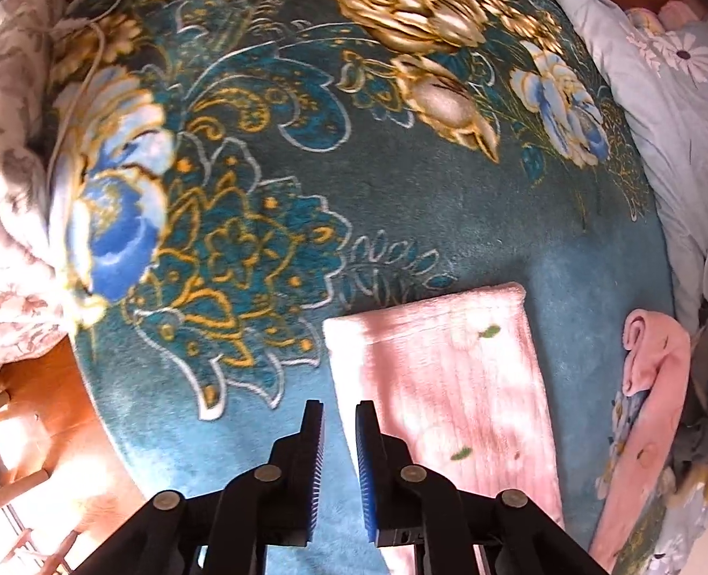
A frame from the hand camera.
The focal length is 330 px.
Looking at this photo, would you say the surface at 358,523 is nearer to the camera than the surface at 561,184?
Yes.
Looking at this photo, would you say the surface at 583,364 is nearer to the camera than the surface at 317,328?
No.
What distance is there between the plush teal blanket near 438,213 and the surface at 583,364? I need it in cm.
23.6 cm.
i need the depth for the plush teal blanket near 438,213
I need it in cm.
25.2 cm.
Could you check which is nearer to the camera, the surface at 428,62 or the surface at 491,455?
The surface at 491,455.
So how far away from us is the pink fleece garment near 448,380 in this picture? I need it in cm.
22.8 cm.
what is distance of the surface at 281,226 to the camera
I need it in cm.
21.6 cm.
